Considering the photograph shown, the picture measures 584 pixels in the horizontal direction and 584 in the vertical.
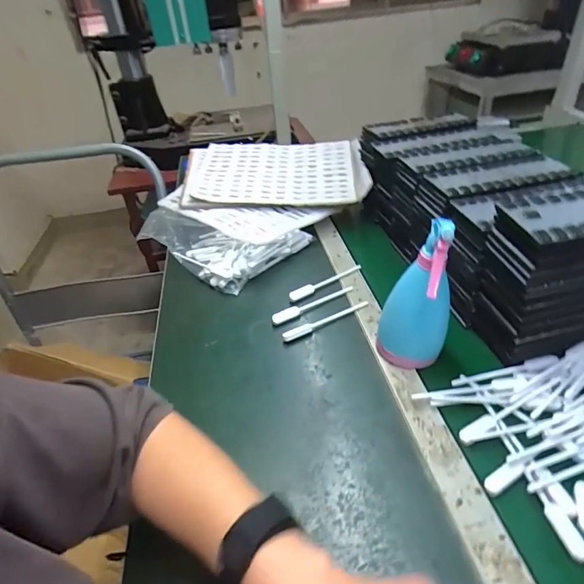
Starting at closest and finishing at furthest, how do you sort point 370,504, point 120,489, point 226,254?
point 120,489, point 370,504, point 226,254

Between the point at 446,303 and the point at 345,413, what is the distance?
172 millimetres

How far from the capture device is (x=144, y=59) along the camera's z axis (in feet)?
4.259

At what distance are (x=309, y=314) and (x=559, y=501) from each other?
0.361 meters

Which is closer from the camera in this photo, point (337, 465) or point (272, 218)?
point (337, 465)

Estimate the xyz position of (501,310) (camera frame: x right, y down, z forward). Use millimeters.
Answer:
(244, 21, 468)

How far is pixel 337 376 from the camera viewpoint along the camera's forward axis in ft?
1.678

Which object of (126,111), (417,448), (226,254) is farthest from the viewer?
(126,111)

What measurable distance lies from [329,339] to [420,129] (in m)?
0.443

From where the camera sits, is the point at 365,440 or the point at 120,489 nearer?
the point at 120,489

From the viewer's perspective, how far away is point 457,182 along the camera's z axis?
56.9 centimetres

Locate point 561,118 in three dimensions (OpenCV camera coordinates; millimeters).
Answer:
(865, -559, 1293)

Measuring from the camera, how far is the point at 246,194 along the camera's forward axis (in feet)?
2.571

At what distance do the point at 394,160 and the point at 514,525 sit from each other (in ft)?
1.752

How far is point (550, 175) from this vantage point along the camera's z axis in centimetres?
55.6

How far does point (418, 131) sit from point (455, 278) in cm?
34.5

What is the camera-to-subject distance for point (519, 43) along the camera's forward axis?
1.809 m

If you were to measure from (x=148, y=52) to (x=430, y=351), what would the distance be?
129.0cm

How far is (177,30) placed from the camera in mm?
1149

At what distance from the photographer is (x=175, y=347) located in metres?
0.576

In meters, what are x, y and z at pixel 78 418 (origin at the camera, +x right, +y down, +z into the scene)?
(-0.160, 0.095, 0.302)

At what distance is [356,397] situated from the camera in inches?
19.10

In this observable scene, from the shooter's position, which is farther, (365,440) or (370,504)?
(365,440)
